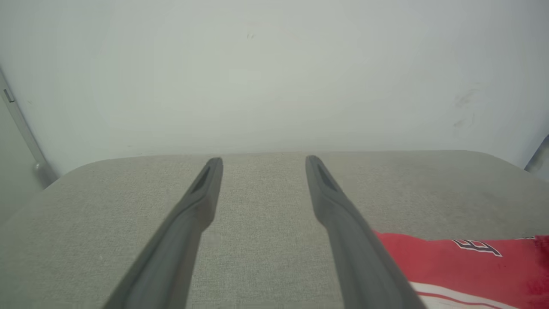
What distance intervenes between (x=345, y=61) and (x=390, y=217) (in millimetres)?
449

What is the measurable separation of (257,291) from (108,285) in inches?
6.40

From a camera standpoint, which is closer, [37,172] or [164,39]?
[164,39]

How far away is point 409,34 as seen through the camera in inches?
22.97

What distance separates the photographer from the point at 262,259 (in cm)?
25.5

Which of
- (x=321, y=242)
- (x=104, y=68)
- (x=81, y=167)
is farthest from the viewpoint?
(x=104, y=68)

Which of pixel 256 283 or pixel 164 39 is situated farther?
pixel 164 39

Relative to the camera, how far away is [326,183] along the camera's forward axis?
0.283ft

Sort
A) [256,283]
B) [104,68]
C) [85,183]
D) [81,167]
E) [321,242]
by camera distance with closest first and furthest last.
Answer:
[256,283]
[321,242]
[85,183]
[81,167]
[104,68]

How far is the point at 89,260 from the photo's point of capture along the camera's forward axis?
0.24 metres

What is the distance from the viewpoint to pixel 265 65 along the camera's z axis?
581 millimetres

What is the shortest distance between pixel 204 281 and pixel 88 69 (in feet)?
2.06

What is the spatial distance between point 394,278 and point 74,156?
910 millimetres

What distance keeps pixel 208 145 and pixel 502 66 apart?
3.296ft

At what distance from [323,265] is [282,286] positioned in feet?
0.18

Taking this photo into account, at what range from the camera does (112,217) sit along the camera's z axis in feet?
1.00

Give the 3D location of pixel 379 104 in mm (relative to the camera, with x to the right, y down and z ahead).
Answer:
(341, -132, 671)

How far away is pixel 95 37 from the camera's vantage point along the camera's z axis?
19.96 inches

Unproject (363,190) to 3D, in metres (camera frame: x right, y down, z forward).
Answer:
(0.162, 0.080, 0.376)

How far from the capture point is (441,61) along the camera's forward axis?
62.8 centimetres

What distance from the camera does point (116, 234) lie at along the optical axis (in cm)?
27.8

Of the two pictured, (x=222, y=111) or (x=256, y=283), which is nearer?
(x=256, y=283)

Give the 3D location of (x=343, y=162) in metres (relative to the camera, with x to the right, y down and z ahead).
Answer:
(0.157, 0.036, 0.471)
